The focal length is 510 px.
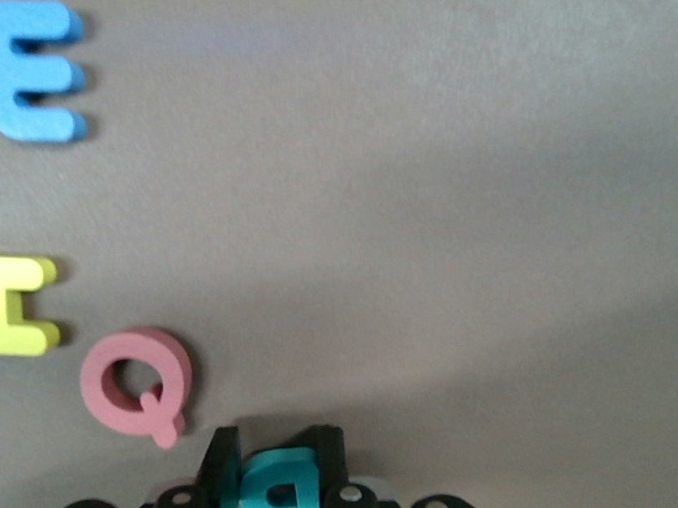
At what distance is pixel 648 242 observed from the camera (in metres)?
0.15

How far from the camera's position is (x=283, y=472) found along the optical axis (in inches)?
5.64

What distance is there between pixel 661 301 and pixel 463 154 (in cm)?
7.5

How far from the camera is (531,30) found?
5.66 inches

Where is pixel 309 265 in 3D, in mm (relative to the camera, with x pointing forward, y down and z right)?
(150, 3, -9)

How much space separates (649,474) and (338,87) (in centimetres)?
15.5

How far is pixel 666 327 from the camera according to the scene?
6.16 inches

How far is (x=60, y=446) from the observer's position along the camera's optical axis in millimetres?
155

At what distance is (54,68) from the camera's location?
0.437ft

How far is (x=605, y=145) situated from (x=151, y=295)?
140mm

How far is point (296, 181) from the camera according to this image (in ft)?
0.48

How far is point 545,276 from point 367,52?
84mm

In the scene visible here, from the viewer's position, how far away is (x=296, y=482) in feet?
0.47

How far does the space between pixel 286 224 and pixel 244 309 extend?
2.9cm

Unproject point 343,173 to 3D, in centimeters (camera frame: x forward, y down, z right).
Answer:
(14.7, -2.3, 0.1)

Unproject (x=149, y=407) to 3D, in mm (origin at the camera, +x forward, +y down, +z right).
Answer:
(147, 46, -57)

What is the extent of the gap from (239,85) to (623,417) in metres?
0.15

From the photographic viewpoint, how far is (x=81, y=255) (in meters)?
0.15
